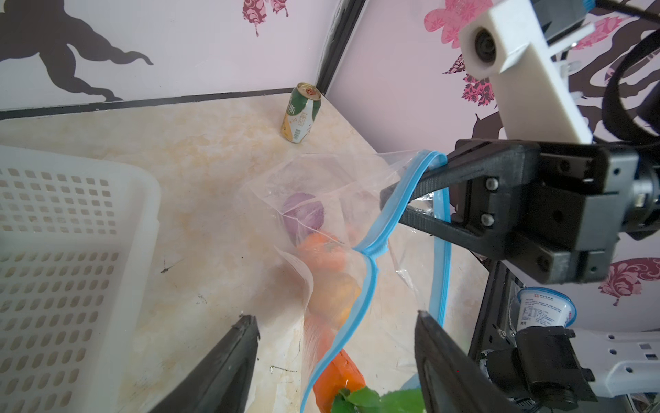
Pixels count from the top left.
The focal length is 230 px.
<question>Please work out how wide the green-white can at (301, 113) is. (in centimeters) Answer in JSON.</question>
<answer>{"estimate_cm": 6.3}</answer>
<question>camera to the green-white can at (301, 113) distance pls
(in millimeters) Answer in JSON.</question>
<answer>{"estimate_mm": 484}</answer>
